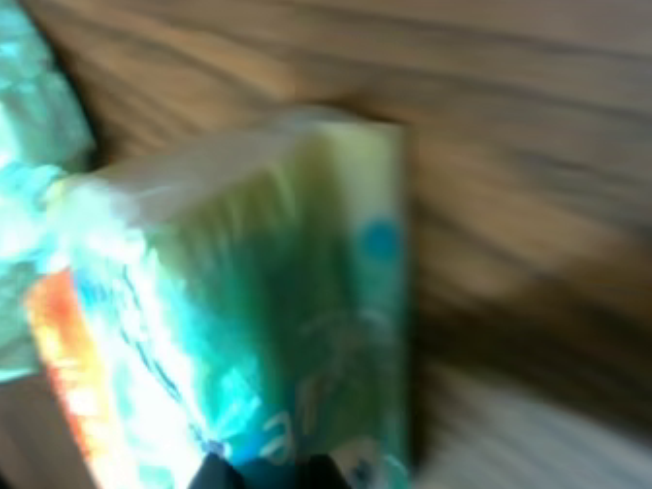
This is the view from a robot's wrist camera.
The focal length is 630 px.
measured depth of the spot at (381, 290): 9.8 cm.
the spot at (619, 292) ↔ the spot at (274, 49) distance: 6.4 cm.
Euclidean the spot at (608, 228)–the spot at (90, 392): 11.1 cm.
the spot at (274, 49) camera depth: 10.5 cm.
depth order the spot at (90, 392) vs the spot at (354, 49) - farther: The spot at (90, 392).
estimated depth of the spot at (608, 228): 7.8 cm.
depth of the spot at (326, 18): 9.5 cm.
